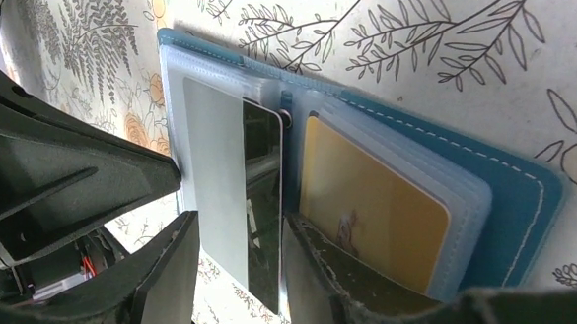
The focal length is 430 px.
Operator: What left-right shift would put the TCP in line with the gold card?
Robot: right by 0.034 m
